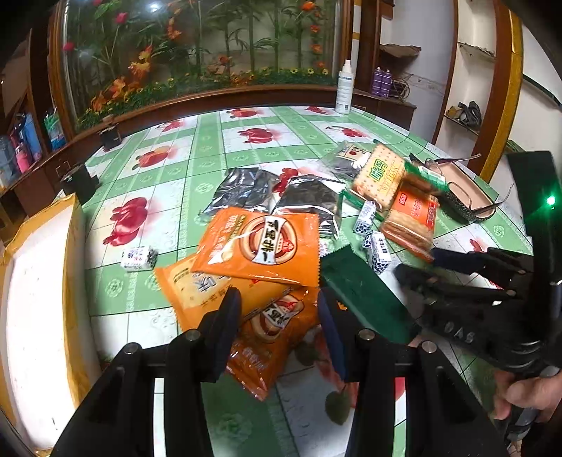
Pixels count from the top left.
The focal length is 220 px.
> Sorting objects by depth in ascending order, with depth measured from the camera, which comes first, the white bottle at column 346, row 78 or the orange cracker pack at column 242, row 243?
the orange cracker pack
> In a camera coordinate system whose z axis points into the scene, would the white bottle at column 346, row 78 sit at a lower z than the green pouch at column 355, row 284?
no
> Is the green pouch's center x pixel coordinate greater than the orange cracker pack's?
yes
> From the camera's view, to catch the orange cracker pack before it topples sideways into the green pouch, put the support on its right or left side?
right
